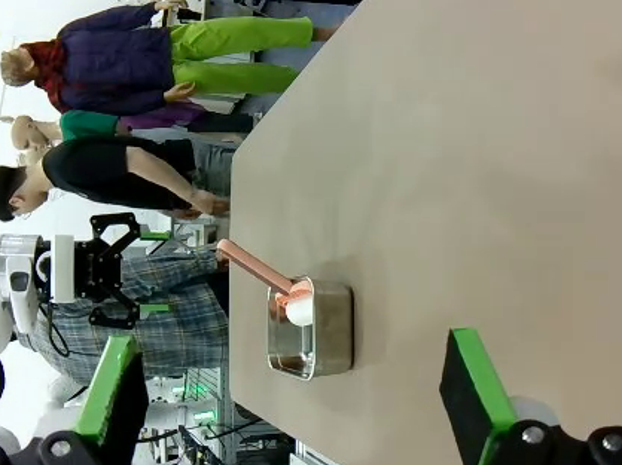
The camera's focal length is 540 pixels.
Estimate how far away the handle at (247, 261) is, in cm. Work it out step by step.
Physical size ≈ 10.5 cm
Edge pixels: (219, 243), (289, 289)
Size in pixels = sqrt((289 - 219)^2 + (289 - 243)^2) = 84 px
Distance from the camera = focal length * physical size / size in pixels = 540 * 10.5 / 84 = 67.5 cm
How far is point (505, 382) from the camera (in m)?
0.383
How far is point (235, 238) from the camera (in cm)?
122.3
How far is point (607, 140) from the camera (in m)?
0.310
